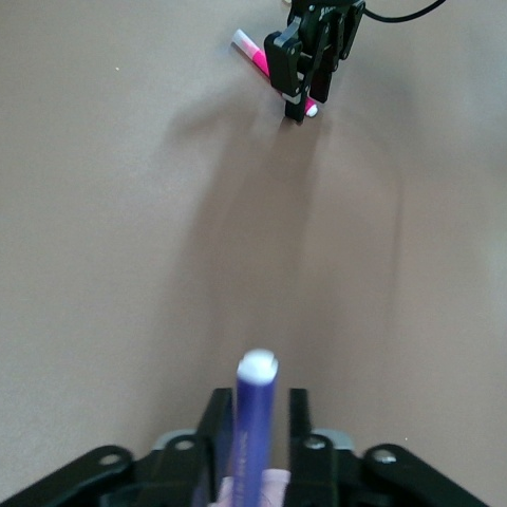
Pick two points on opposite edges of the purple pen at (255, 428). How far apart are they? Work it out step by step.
True span ≈ 1.4 cm
Edges: (234, 427), (270, 429)
Span in pixels = sqrt((270 - 234)^2 + (429 - 427)^2) = 36 px
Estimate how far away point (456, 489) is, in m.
0.096
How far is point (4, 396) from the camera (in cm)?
25.1
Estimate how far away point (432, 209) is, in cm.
47.4
